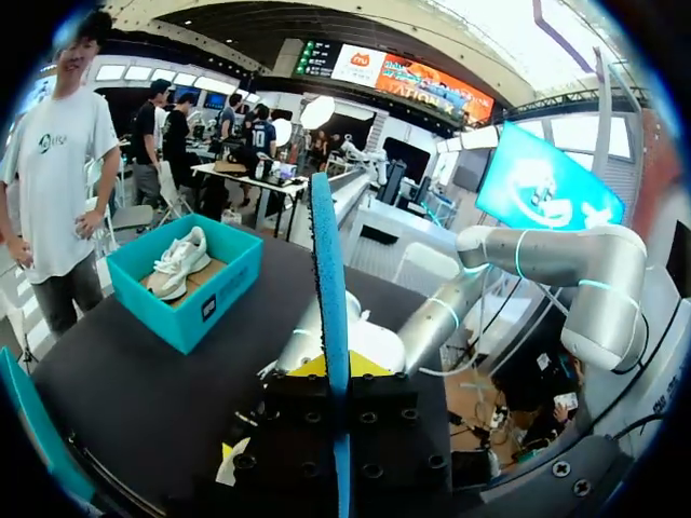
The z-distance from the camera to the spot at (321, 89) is 5.45 m.
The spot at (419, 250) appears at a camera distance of 1.49 m.
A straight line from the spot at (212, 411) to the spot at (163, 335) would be 0.20 m long.
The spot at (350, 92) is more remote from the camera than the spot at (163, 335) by 5.07 m.
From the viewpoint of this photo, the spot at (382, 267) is 2.87 m away.
